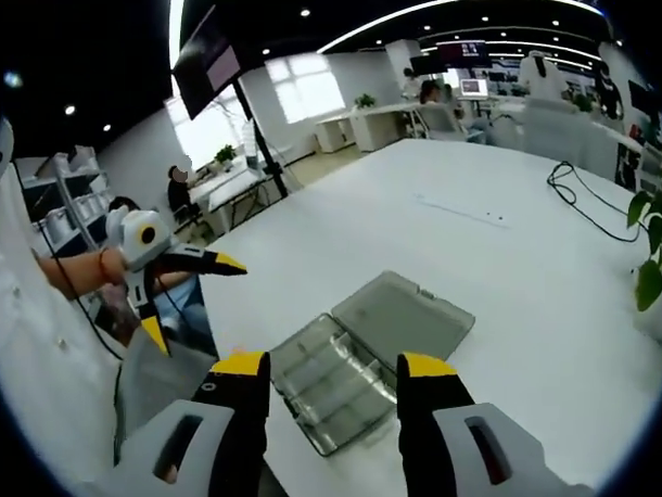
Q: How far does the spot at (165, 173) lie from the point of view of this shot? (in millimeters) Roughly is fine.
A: 3661 millimeters
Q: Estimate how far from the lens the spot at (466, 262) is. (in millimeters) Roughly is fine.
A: 346 millimeters
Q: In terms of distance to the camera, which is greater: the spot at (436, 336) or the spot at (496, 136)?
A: the spot at (496, 136)
